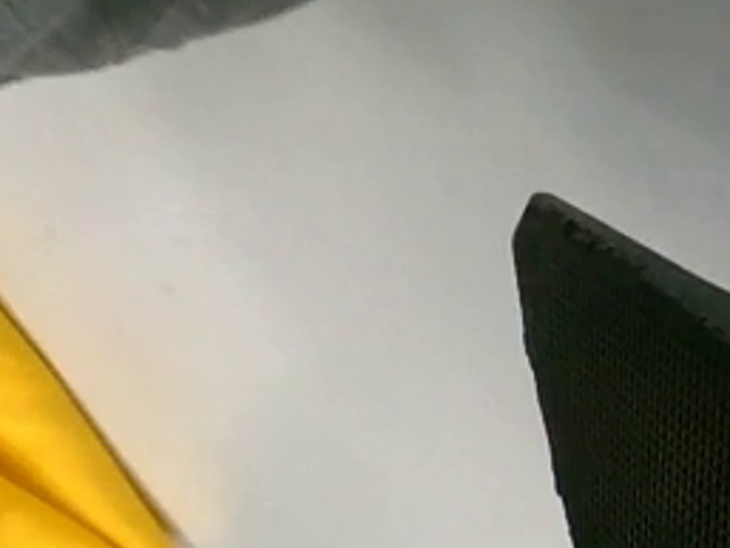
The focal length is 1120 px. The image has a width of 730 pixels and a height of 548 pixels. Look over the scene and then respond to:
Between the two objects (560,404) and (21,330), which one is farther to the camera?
(21,330)

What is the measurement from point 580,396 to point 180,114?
13.5 centimetres

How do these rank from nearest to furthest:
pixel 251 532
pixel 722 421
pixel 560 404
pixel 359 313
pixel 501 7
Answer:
pixel 722 421
pixel 560 404
pixel 501 7
pixel 359 313
pixel 251 532

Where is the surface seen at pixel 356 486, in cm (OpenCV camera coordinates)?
(-0.4, 5.1, 27.4)

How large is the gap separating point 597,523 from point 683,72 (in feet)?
0.262

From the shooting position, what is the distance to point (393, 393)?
249 mm

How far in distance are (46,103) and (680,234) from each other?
5.94 inches

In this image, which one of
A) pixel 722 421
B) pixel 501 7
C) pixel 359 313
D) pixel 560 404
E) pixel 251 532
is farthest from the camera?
pixel 251 532

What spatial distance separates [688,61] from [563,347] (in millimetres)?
63

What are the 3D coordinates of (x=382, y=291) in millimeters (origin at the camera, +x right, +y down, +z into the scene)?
(2, 3, 234)

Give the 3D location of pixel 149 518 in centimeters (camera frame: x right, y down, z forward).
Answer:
(-6.9, 7.7, 34.8)

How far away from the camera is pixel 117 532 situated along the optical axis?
34.5 cm

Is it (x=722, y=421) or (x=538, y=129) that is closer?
(x=722, y=421)

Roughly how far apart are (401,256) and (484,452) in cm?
4.8

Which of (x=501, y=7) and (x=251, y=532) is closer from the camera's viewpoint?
(x=501, y=7)

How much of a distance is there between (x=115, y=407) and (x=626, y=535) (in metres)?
0.226

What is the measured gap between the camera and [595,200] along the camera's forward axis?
19.6 cm

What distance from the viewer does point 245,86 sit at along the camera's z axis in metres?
0.224

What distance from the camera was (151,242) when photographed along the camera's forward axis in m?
0.268

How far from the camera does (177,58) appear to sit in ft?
0.751

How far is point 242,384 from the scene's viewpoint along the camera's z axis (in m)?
0.278

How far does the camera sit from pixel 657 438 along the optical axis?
4.38 inches

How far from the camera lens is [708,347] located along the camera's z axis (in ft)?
0.336
